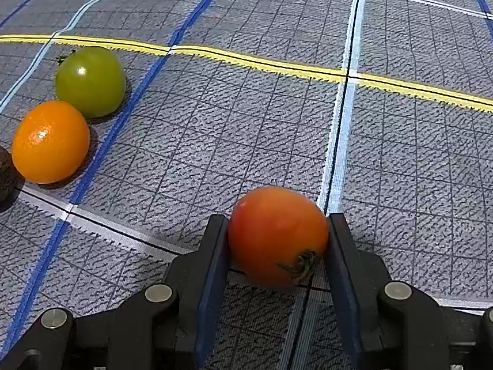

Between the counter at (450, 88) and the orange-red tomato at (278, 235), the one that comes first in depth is the orange-red tomato.
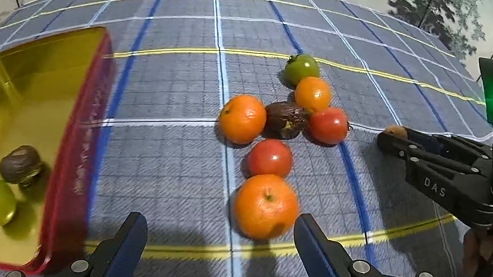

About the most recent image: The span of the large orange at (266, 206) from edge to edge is 3.9 centimetres.
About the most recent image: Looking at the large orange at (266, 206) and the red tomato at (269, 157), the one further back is the red tomato.
